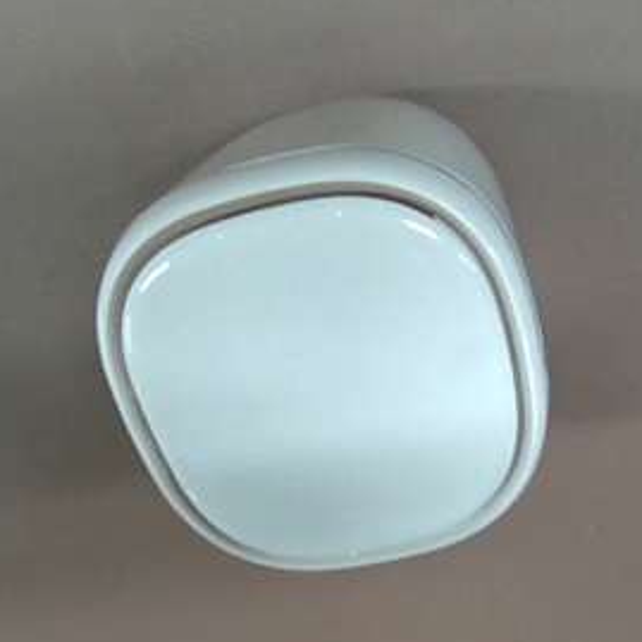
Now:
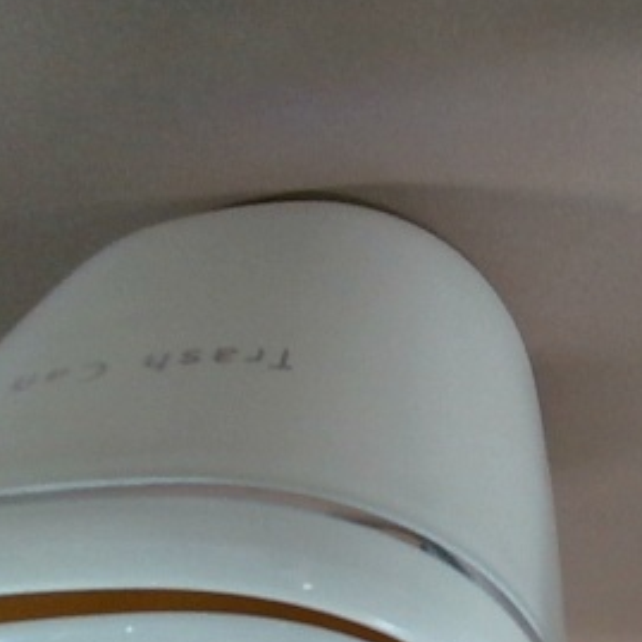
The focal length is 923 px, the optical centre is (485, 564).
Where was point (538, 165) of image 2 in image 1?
[497, 64]
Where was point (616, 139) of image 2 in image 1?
[542, 42]
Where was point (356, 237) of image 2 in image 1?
[394, 106]
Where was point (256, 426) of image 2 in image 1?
[362, 138]
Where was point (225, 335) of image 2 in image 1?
[335, 124]
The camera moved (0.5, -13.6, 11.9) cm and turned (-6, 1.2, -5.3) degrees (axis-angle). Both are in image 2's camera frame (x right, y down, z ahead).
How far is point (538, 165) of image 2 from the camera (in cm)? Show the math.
Match in image 1: (497, 64)
Lens distortion: small
Corrected for the turn = (497, 64) rotated by (6, -1.2, 5.3) degrees = (532, -66)
Shift in y = -66 - 165 = -231 px
Pixels from centre = -66 - 564 = -630 px
Depth = (focal length * move down - pixels from centre * move ahead) / shift = (923 * (-13.6) - (-630) * 11.9) / (-231) = (-12552.8 - (-7497)) / (-231) = -5055.8 / (-231) = 21.9 cm
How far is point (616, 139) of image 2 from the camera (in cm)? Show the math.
Match in image 1: (542, 42)
Lens distortion: too large to triangulate
Depth by eye: about 20.7 cm
